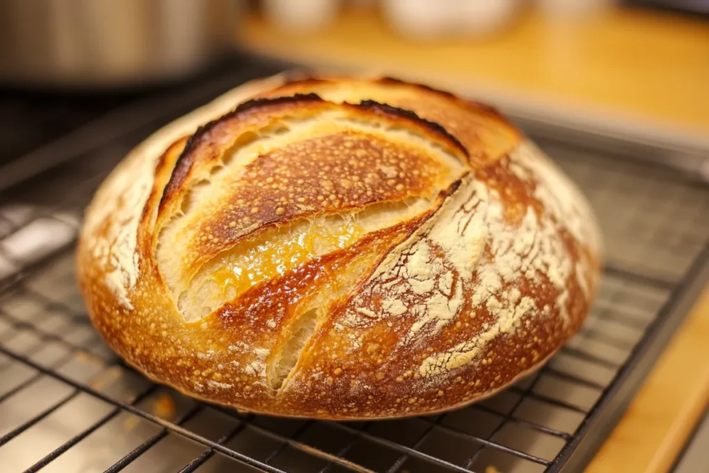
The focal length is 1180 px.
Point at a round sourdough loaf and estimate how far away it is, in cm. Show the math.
Pixel: (340, 249)
Endpoints: (81, 249), (598, 249)
Span in pixels = 598 - 81 = 517 px
True span: about 22.5 cm
Depth = focal length * true span / span in pixels = 1180 * 22.5 / 517 = 51.4 cm
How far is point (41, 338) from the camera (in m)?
0.571
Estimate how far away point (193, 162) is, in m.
0.531
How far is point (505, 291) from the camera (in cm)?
51.7
